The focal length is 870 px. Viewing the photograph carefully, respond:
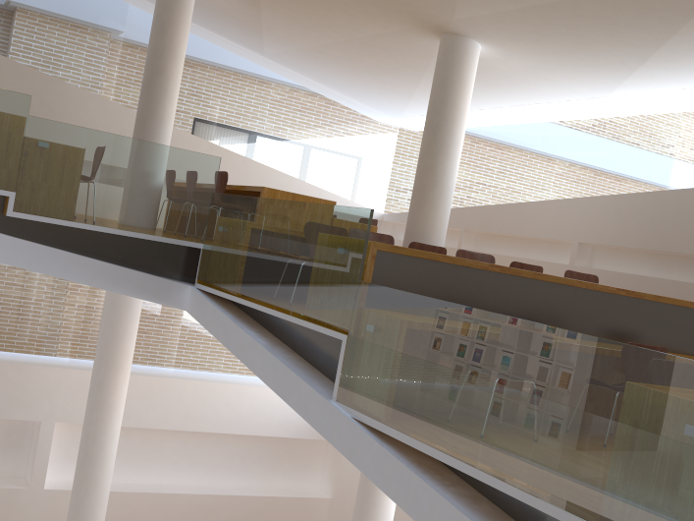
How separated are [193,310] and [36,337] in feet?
16.5

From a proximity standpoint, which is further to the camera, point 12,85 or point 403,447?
point 12,85

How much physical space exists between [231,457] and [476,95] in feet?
21.2

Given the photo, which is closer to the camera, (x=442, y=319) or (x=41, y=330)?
(x=442, y=319)

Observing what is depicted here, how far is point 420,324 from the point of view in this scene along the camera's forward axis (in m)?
4.81

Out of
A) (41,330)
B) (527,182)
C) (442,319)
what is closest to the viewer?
(442,319)

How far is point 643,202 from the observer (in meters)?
8.77

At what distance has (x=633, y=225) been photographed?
884cm

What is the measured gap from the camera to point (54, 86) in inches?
439

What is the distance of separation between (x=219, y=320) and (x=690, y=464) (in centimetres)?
438

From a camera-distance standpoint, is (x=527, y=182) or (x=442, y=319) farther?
(x=527, y=182)

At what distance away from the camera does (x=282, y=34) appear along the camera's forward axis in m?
11.0

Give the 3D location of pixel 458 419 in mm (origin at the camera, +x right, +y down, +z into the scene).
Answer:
(571, 809, 4425)

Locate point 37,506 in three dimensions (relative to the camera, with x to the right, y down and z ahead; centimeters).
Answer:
(-412, 328, 1153)

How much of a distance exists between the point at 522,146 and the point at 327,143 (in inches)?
135

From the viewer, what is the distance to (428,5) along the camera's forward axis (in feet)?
27.3

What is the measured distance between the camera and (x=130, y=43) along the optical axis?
11.8 meters

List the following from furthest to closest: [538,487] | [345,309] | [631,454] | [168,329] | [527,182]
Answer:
[168,329] → [527,182] → [345,309] → [538,487] → [631,454]

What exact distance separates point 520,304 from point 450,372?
164cm

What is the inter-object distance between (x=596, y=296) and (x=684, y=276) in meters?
2.59

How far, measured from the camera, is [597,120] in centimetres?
973

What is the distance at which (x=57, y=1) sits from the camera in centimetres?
1130

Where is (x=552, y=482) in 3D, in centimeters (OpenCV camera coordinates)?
(91, 98, 384)
